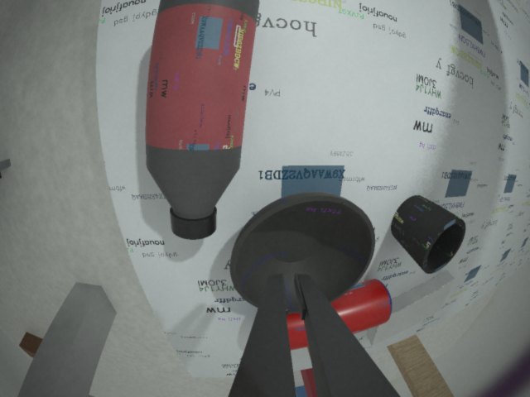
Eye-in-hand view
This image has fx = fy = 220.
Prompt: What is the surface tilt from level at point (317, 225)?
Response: 0 deg

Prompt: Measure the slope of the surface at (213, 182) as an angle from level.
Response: 42 deg

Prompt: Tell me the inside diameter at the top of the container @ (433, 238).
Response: 48 millimetres

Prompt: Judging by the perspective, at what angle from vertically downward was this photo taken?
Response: 25 deg

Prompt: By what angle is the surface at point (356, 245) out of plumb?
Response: 29 deg

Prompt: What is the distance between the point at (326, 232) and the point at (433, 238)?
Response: 92 millimetres

